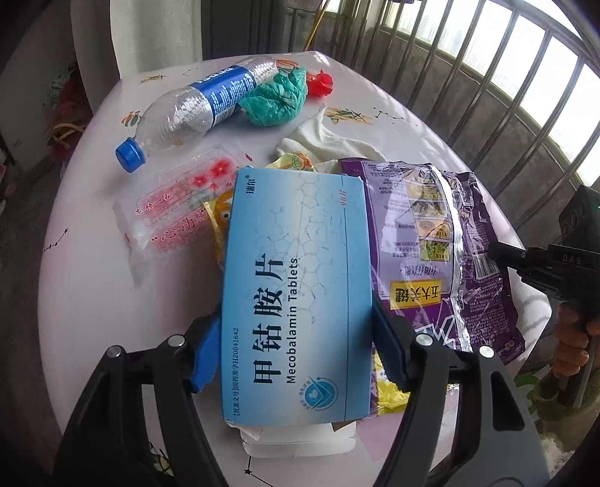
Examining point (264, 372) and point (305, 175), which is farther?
point (305, 175)

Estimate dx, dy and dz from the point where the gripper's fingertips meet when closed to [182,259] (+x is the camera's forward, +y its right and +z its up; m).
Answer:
(0.021, -0.086, 0.019)

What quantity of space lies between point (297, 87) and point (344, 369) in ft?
0.926

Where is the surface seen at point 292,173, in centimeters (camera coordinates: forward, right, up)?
(11.4, -0.5, 3.3)

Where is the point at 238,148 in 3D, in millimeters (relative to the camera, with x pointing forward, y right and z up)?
(219, -66, 92)

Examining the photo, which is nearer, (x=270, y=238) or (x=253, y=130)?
(x=270, y=238)

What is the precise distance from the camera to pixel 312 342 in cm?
9.0

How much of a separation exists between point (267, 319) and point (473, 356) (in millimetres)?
87

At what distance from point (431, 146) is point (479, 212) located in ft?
0.496

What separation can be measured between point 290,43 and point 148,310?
5.380 feet

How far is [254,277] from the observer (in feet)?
0.315

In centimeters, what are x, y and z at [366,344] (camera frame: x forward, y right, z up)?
(9.3, 2.9, -4.8)

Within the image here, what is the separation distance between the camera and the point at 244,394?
7.8 cm

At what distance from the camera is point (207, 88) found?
182 millimetres

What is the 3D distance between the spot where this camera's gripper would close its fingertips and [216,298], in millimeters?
58

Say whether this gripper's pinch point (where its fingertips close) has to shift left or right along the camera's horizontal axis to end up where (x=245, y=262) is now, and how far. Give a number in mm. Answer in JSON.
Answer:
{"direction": "left", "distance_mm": 24}

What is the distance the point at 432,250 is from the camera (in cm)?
14.9

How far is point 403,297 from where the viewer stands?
0.453ft

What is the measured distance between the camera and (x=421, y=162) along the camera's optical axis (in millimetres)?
256

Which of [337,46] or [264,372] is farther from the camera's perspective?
[337,46]

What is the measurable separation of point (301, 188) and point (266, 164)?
0.116 meters

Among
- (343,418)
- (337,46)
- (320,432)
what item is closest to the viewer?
(343,418)

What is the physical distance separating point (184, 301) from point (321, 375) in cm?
10.2

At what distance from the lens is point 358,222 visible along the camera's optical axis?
0.110 m

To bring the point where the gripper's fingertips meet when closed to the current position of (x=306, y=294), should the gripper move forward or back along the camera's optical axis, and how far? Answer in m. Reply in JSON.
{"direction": "back", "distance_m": 0.035}

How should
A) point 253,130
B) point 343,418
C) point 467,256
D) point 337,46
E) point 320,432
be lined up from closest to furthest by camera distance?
point 343,418 → point 320,432 → point 467,256 → point 253,130 → point 337,46

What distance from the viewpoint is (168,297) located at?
135 mm
